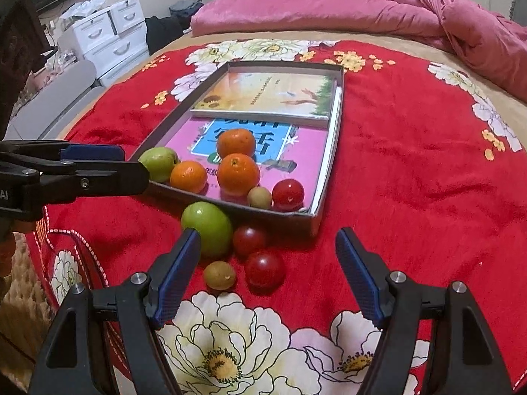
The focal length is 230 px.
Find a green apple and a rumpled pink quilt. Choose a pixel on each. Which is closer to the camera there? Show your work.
Green apple: pixel (208, 233), depth ≈ 17.5 cm
Rumpled pink quilt: pixel (347, 10), depth ≈ 56.7 cm
Compare the depths: 17.5 < 56.7
Answer: green apple
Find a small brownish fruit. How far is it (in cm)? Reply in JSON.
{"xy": [219, 275], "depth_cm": 16.6}
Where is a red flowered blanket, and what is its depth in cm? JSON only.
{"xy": [422, 171], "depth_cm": 21.4}
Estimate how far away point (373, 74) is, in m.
0.354
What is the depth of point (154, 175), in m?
0.231
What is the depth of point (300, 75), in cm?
37.8
